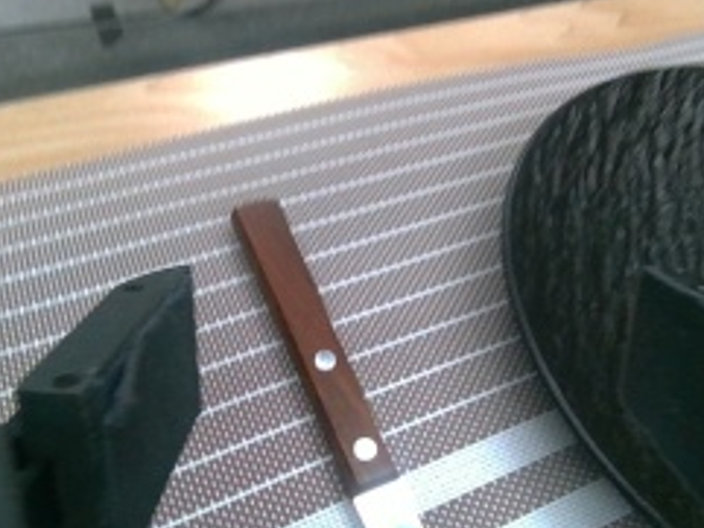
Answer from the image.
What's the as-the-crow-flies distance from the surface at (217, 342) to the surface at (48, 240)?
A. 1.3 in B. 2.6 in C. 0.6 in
B
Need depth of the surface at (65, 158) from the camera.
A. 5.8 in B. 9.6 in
B
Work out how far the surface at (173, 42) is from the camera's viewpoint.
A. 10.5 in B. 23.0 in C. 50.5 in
C
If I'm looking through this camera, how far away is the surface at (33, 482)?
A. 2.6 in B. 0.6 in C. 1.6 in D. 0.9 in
A
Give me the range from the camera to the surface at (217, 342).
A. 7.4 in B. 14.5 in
A
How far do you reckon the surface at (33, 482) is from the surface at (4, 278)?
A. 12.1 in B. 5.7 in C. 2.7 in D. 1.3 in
B
